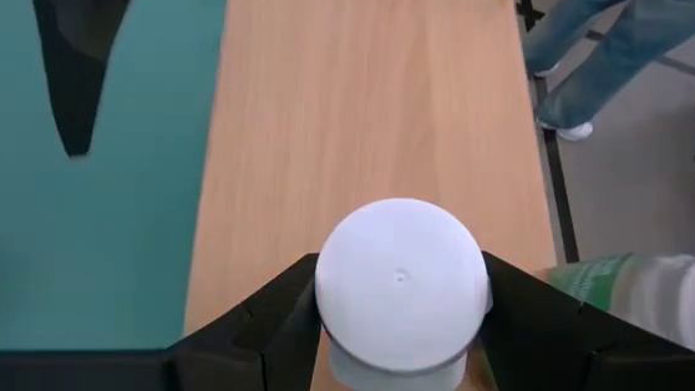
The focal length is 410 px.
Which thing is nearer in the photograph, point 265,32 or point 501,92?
point 265,32

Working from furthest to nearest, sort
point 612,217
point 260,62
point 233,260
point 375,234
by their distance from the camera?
point 612,217 → point 260,62 → point 233,260 → point 375,234

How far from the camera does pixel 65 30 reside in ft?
0.448

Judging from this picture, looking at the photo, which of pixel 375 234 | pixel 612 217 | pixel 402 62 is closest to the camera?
pixel 375 234

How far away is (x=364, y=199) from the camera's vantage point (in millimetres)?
205

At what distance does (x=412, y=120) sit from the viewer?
233 mm

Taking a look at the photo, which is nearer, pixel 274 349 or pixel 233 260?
pixel 274 349

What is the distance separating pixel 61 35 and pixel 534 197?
24.3 cm

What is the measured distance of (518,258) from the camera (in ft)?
0.738

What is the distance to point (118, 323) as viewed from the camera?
27.4 centimetres

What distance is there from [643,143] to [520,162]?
2127mm

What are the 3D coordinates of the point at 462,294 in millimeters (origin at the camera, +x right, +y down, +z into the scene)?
(23, 20, 79)

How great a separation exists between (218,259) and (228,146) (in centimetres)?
5.4

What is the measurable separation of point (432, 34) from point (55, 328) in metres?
0.310

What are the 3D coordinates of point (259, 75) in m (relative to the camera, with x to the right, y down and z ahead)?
(-0.045, -0.062, 0.208)

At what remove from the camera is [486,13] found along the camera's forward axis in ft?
0.929

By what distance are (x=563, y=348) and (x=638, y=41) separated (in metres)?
1.569

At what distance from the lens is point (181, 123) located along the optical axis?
332 millimetres

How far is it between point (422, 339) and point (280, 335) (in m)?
0.027

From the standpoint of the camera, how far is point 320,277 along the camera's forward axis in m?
0.084

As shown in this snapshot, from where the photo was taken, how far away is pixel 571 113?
1.606 meters

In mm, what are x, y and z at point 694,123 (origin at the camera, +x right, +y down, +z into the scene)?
(1870, -386, 2114)

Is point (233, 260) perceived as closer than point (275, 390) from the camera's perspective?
No
